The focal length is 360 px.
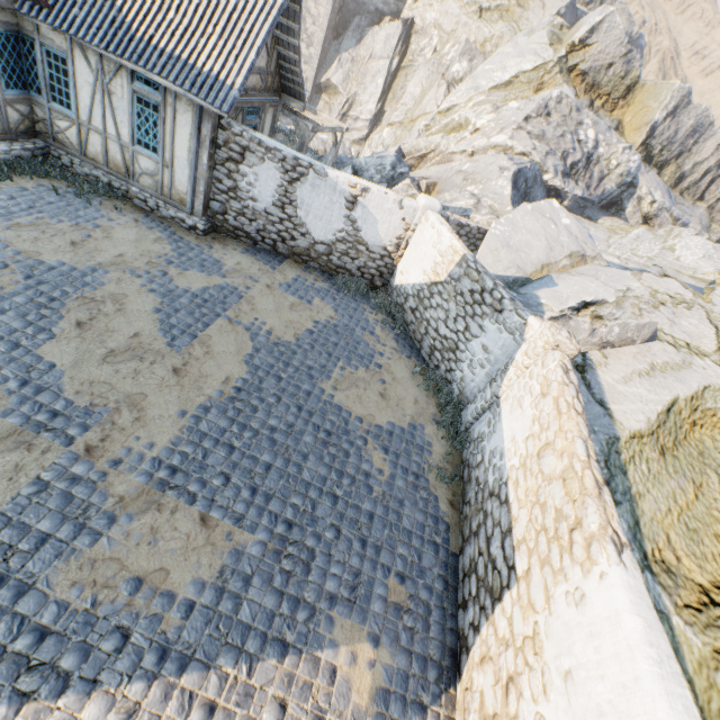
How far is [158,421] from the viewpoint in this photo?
20.0ft

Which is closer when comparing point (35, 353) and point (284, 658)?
point (284, 658)

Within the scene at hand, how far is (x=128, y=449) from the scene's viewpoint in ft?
18.4

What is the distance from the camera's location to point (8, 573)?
414cm

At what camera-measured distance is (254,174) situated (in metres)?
9.96

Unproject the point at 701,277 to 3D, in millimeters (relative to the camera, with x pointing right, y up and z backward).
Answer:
(12871, 3117, -13570)

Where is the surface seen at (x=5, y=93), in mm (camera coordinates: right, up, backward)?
(-8950, 6709, -9078)

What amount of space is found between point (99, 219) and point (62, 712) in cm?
992

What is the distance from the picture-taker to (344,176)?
1012 cm

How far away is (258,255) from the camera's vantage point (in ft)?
36.2

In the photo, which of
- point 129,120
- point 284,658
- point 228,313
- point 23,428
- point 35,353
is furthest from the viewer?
point 129,120

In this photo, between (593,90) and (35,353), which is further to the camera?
(593,90)

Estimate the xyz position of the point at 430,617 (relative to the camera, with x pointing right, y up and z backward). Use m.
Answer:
(1.08, -3.95, -5.53)

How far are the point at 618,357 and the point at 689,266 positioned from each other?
9.47 metres

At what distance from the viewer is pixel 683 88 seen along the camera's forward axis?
20734 millimetres

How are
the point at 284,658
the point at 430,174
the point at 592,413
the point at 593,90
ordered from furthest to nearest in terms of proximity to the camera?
the point at 593,90 → the point at 430,174 → the point at 592,413 → the point at 284,658

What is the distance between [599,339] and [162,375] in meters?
9.60

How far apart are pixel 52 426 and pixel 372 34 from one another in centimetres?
4276

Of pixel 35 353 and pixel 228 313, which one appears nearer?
pixel 35 353

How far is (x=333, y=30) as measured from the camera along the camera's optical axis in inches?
1374

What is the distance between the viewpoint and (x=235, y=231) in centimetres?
1102

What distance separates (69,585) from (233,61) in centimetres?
1041

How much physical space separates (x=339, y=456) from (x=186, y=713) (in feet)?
12.9
